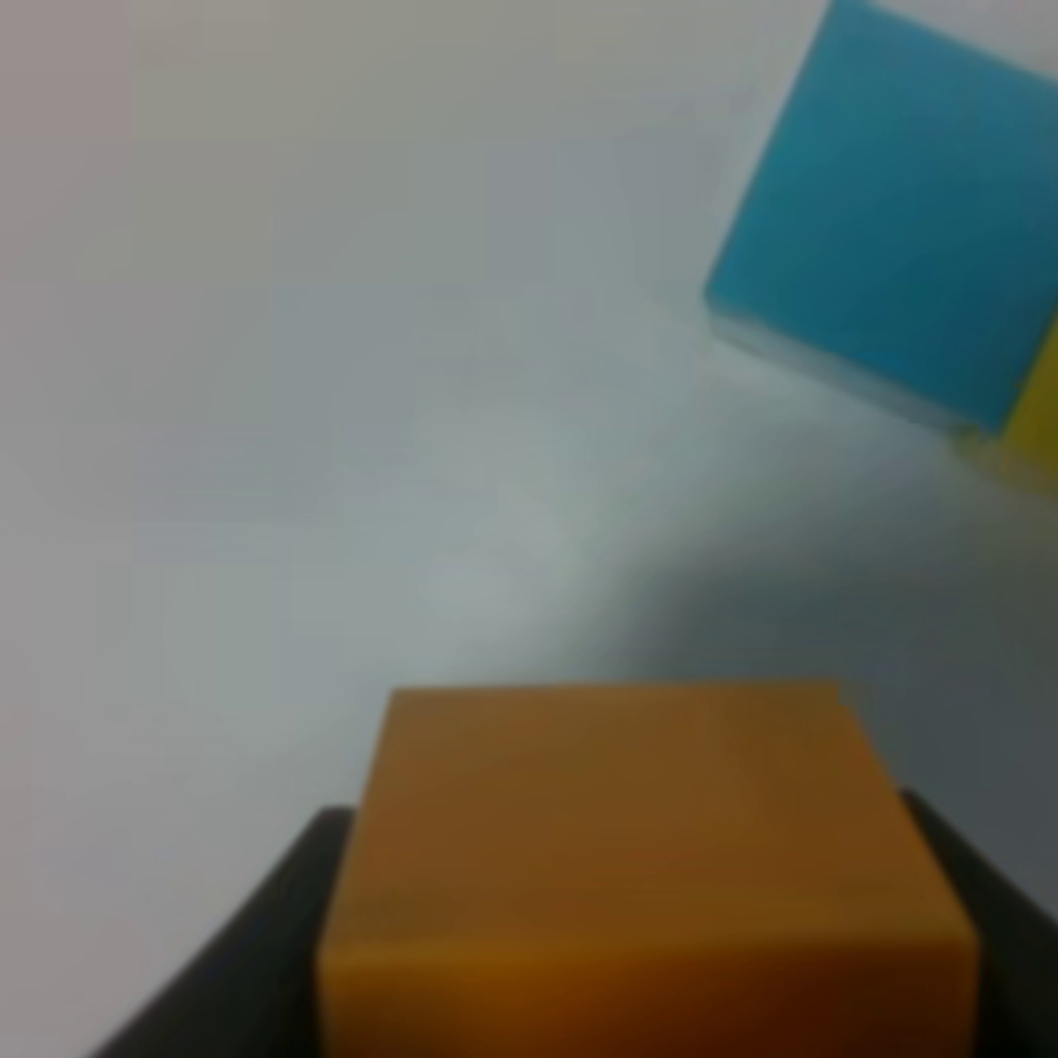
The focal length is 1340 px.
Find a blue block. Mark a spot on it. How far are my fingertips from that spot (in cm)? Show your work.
Where the fingertips would meet: at (588, 865), depth ≈ 12.0 cm
Blue block: at (935, 186), depth ≈ 16.8 cm
Forward = object depth − fingertip depth = 16.8 − 12.0 = 4.8 cm
Right of the fingertips ≈ 4.4 cm
Down from the fingertips ≈ -7.3 cm
Straight-line distance = √(forward² + right² + down²) = √(4.8² + 4.4² + (-7.3)²) = 9.8 cm
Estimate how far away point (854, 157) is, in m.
0.17
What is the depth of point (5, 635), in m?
0.23
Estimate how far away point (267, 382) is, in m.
0.22
